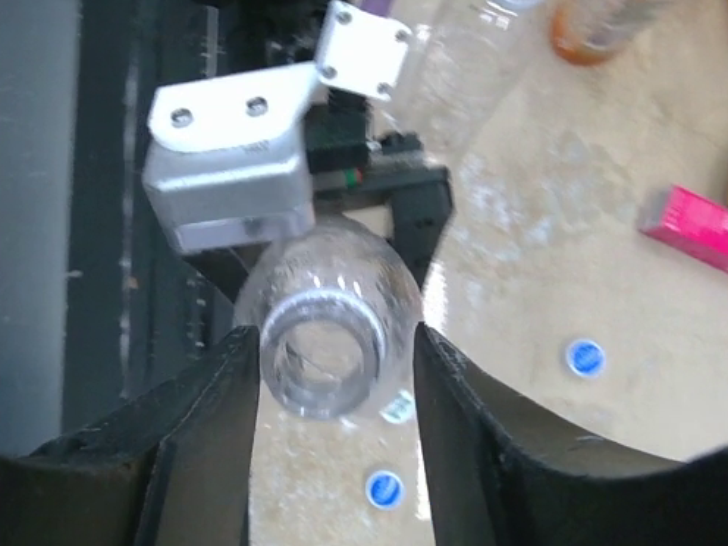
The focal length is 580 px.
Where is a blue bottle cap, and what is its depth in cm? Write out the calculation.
Location: (383, 485)
Edges: (366, 490), (404, 490)
Size in pixels = 404 − 366 = 38 px
Real size ≈ 3.1 cm
Distance from the camera = focal length × real size ÷ size in pixels = 580 × 3.1 ÷ 38 = 47.3 cm
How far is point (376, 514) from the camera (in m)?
0.463
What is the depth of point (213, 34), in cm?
48.6
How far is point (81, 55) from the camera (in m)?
0.477
